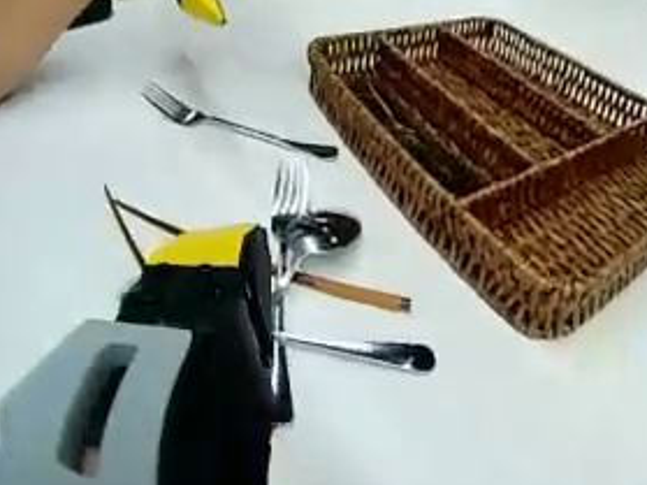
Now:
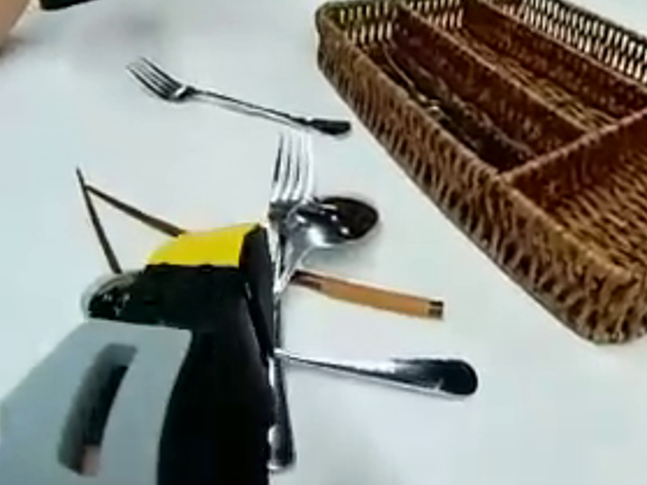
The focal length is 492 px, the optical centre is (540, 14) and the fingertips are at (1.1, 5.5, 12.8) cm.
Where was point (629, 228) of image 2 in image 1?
[567, 245]
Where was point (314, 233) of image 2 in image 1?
[309, 241]
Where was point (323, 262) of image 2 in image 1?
[316, 265]
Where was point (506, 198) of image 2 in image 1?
[460, 219]
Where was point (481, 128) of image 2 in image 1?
[448, 154]
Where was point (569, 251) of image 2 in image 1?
[508, 263]
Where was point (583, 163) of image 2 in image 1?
[530, 190]
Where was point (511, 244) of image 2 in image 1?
[465, 254]
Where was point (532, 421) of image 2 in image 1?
[475, 399]
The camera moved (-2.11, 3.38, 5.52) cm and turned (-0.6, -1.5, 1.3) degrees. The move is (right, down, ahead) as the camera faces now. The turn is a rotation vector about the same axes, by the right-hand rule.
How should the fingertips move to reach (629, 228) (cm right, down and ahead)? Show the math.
Same point in image 1: (567, 245)
Lens distortion: too large to triangulate
Depth by eye: about 26.9 cm
Right of the camera: about 5.3 cm
Down from the camera: about 12.7 cm
From the fingertips = (right, down, depth) - fingertips = (5.3, 12.7, 26.9) - (1.1, 5.5, 12.8) = (4.2, 7.2, 14.1) cm
If I closed now, would that point be between the fingertips? no
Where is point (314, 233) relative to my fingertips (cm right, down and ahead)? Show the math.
Same point in image 1: (309, 241)
Lens distortion: too large to triangulate
Depth by eye: about 21.1 cm
Right of the camera: about -11.4 cm
Down from the camera: about 11.1 cm
From the fingertips = (right, down, depth) - fingertips = (-11.4, 11.1, 21.1) - (1.1, 5.5, 12.8) = (-12.5, 5.6, 8.3) cm
If I closed now, would that point be between the fingertips? no
